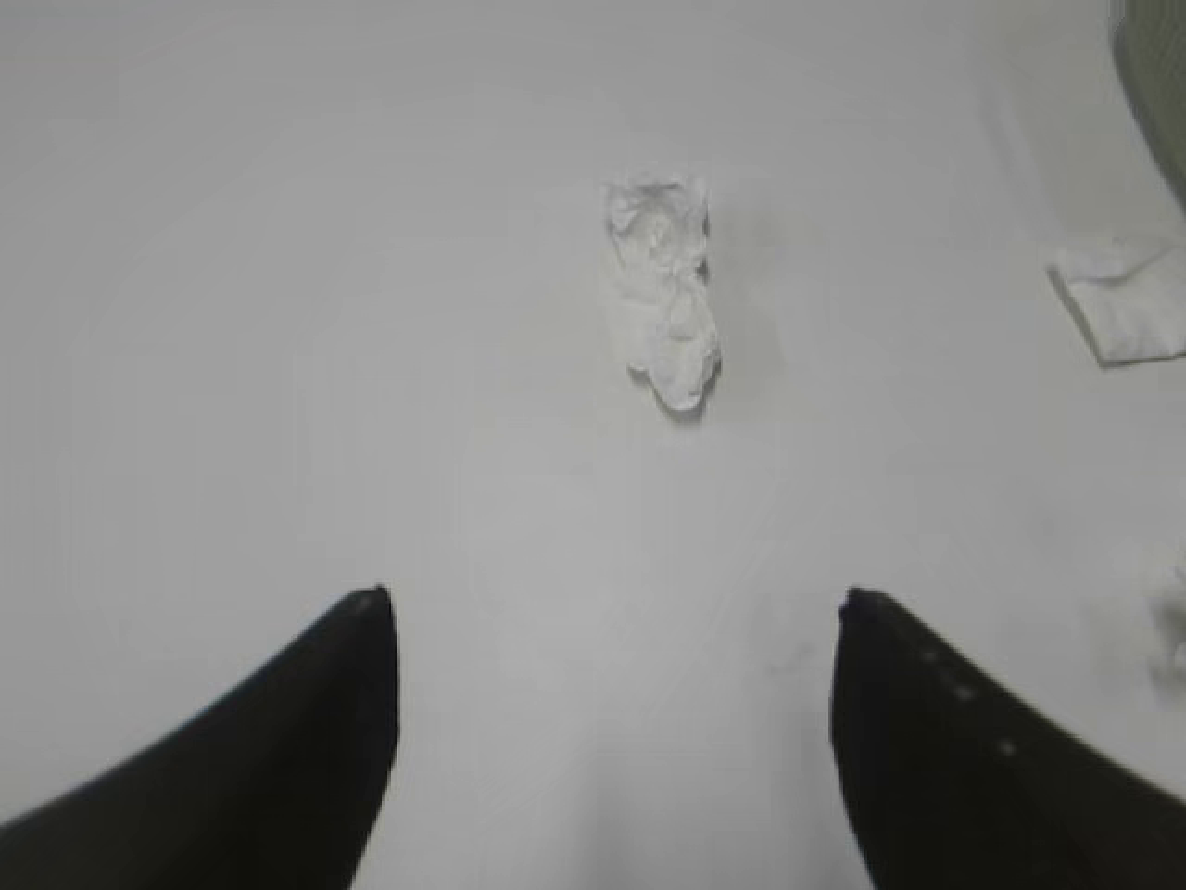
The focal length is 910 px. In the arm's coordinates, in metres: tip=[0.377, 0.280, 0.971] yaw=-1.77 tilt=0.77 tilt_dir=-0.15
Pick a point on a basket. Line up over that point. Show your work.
Basket: pixel (1159, 84)
Where the gripper would land: (626, 742)
Offset right in the image ≈ 0.215 m
Offset up in the image ≈ 0.249 m
Image right, in the arm's axes = (cos(yaw), sin(yaw)) = (cos(-1.77), sin(-1.77)) = (-0.198, -0.980)
Image up, in the arm's axes = (-sin(yaw), cos(yaw)) = (0.980, -0.198)
Move = offset right × image right + offset up × image up = 0.215 × (-0.198, -0.980) + 0.249 × (0.980, -0.198) = (0.201, -0.260) m
Goal = tip + move = (0.377, 0.280) + (0.201, -0.260) = (0.578, 0.020) m
Distance to move = √(0.201² + (-0.260)²) = 0.329 m
Lined up to begin with (within 0.02 m)? 0.329 ≥ 0.02, so no
